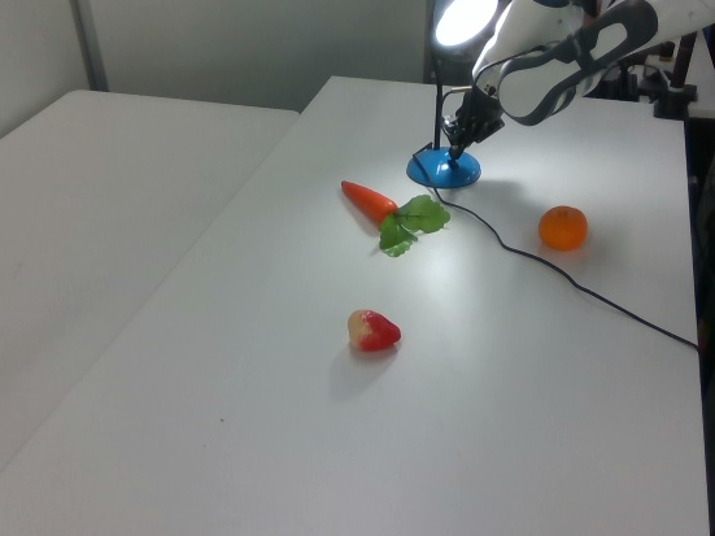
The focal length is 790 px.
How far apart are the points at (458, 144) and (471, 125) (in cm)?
5.9
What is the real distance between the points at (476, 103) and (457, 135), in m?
0.110
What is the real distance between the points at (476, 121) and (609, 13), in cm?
37.5
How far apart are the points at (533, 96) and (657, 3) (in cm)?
19.6
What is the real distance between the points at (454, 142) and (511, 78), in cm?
27.5
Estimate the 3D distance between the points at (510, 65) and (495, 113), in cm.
18.6
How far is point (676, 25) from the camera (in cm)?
98.6
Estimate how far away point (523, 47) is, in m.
1.189
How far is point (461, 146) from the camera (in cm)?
141.0
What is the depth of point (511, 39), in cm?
118.9
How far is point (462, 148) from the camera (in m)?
1.424
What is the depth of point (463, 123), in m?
1.357
